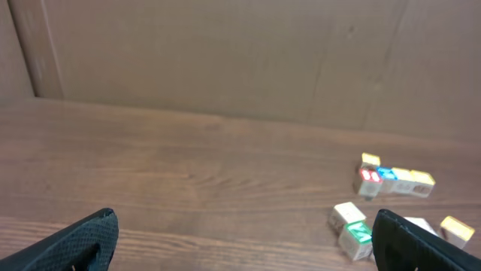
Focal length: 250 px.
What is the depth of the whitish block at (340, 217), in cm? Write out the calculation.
Physical span: about 4.4 cm
Edges: (329, 223), (358, 208)
Span in pixels = sqrt((358 - 329)^2 + (223 - 208)^2) = 33 px
Distance = focal length * physical span / span in pixels = 250 * 4.4 / 33 = 33.3 cm
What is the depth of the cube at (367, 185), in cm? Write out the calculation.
Physical span: about 4.4 cm
Edges: (365, 196), (370, 170)
Span in pixels = sqrt((370 - 365)^2 + (196 - 170)^2) = 26 px
Distance = focal length * physical span / span in pixels = 250 * 4.4 / 26 = 42.3 cm
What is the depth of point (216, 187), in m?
0.39
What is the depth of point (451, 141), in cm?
62.7
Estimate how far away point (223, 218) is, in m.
0.34
